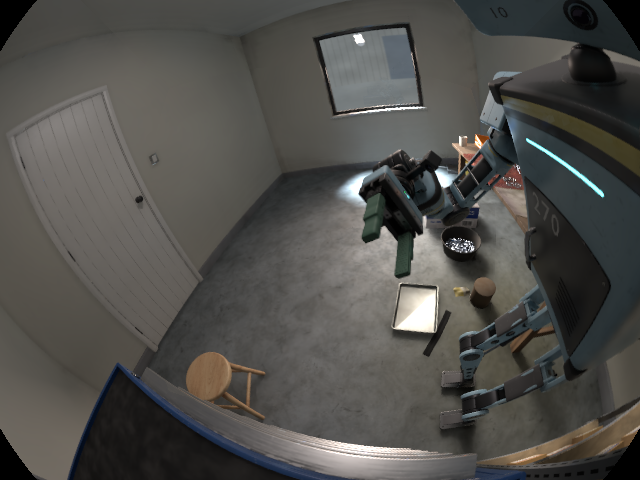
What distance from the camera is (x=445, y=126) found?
2556mm

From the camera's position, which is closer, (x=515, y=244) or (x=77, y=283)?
(x=77, y=283)

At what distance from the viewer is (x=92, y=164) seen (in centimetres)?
93.0

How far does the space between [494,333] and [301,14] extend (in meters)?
3.79

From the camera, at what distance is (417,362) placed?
40.06 inches

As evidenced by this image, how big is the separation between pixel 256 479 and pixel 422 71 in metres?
3.53

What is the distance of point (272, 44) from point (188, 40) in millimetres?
1298

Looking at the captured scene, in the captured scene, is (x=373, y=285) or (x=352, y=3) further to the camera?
(x=352, y=3)

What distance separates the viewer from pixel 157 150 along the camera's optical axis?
1493 millimetres

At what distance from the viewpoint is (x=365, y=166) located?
329.2 cm

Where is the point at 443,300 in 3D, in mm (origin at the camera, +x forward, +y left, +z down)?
(1275, -808, 396)

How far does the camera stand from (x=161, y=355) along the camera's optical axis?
135.0 centimetres

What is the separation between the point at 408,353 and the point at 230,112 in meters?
3.09

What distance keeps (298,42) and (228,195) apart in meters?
2.37

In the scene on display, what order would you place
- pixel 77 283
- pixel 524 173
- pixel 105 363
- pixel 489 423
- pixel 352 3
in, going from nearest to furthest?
pixel 524 173 < pixel 489 423 < pixel 77 283 < pixel 105 363 < pixel 352 3

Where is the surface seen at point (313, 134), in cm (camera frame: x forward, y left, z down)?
(316.5, 9.9, -161.4)

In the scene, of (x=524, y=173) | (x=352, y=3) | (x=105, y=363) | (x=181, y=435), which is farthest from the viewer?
(x=352, y=3)

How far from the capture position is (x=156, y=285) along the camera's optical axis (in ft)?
4.98

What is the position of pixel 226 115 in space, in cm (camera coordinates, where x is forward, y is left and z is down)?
(232.0, 116.3, -154.9)

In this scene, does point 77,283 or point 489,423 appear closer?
point 489,423

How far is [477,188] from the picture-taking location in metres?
0.45

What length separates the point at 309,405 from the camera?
37.99 inches

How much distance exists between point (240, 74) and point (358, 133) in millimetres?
1965
